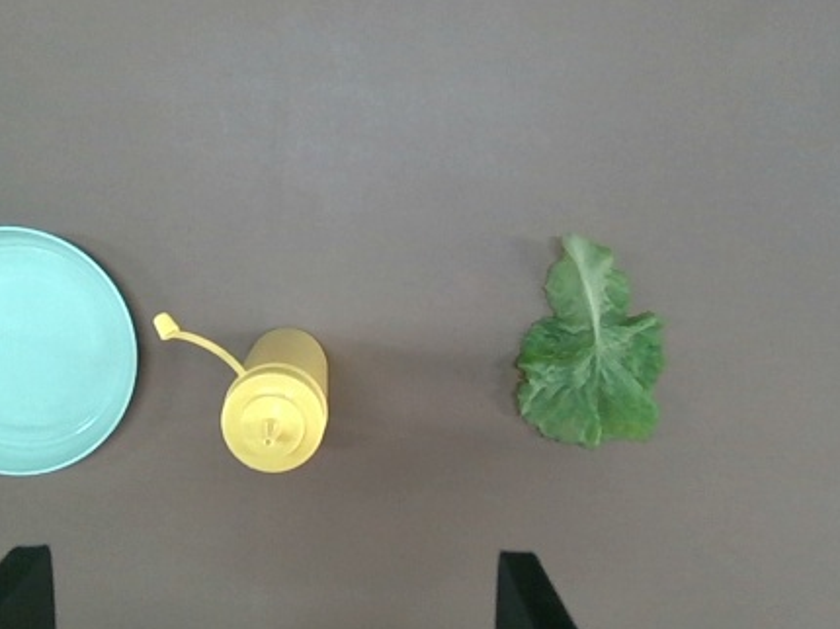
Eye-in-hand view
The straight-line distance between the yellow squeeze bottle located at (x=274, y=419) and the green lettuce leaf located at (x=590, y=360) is 27.7 centimeters.
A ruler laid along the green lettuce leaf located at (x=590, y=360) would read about 15.7 centimeters.
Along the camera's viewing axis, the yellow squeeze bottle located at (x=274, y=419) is 44.1 centimeters out.
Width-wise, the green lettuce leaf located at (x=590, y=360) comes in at 10.5 centimeters.
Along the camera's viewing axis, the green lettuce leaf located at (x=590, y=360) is 58.7 centimeters out.
